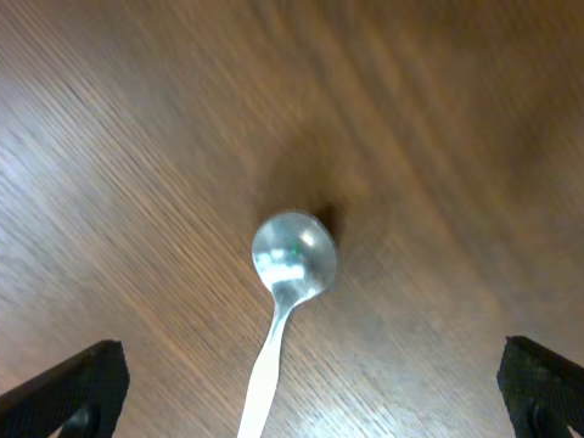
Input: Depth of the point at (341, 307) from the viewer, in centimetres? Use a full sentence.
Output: In this image, the depth of the point at (341, 307) is roughly 13.7 cm.
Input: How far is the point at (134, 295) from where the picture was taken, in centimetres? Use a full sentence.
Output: From the lens, the point at (134, 295) is about 15.3 cm away.
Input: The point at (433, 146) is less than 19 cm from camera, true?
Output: Yes.
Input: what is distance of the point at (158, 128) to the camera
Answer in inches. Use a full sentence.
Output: Relative to the camera, the point at (158, 128) sits at a depth of 5.2 in.
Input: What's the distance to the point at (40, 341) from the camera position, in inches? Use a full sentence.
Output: Measured from the camera, the point at (40, 341) is 6.6 in away.
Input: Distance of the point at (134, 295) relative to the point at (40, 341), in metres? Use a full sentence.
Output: Taking depth into account, the point at (40, 341) and the point at (134, 295) are 0.052 m apart.
